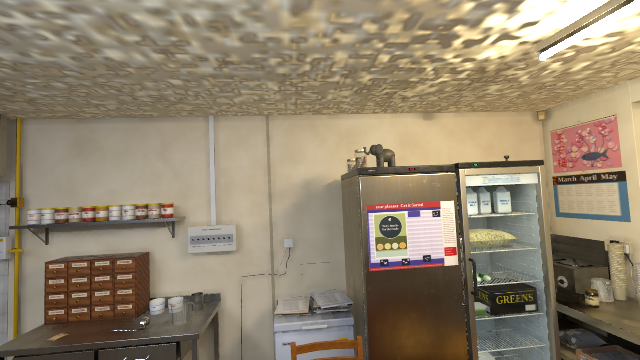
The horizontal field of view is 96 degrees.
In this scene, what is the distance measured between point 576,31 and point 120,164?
3184mm

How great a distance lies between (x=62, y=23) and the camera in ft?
3.908

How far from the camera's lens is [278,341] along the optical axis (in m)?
2.023

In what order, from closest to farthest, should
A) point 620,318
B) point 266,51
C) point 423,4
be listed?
1. point 423,4
2. point 266,51
3. point 620,318

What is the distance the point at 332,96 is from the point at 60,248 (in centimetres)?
256.3

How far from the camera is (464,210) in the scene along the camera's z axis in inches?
77.32

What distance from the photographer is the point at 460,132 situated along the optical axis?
280.8cm

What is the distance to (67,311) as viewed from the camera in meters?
2.159

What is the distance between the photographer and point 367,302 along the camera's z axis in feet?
6.106

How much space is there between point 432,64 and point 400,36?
1.418 ft

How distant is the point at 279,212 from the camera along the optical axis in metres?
2.590

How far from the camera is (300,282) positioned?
2571mm

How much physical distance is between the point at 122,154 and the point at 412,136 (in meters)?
2.611

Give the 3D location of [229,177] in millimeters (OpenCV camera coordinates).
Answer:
(-805, -22, 2566)

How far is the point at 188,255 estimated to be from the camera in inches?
98.10

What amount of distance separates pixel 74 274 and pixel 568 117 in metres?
4.333

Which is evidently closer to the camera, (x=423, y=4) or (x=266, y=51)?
(x=423, y=4)

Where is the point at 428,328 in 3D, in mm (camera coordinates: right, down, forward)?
(711, 974, 1890)

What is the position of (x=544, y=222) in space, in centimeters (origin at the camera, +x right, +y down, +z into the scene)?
(157.1, 29.7, 201.8)

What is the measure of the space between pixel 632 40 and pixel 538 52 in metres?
0.512

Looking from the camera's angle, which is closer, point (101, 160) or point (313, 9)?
point (313, 9)

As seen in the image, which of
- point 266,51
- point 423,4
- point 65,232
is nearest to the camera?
point 423,4

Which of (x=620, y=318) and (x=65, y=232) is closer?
(x=620, y=318)
